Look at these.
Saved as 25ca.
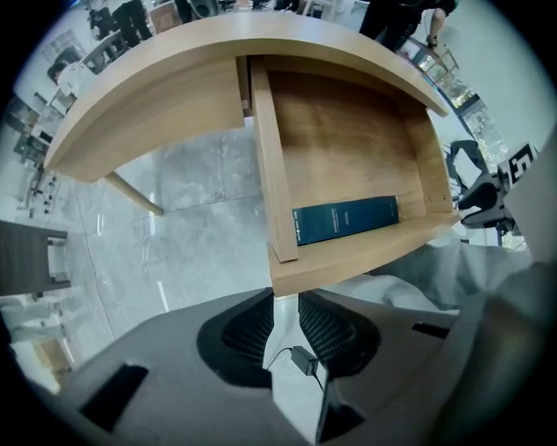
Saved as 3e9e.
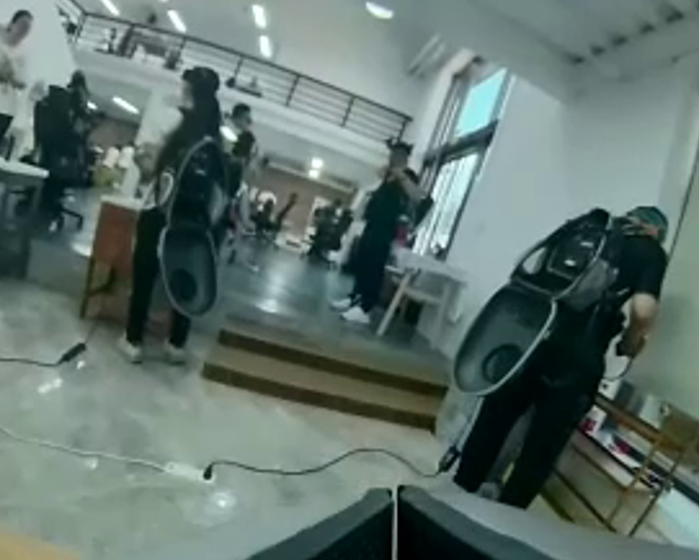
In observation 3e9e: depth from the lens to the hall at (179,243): 186.2 cm
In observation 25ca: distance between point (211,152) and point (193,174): 11.9 cm
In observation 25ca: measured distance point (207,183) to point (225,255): 28.1 cm
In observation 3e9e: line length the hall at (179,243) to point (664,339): 256.4 cm
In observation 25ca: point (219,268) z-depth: 44.7 cm
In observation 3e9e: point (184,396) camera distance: 180.1 cm
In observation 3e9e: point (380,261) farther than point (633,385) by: 144.7 cm
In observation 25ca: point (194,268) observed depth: 43.6 cm
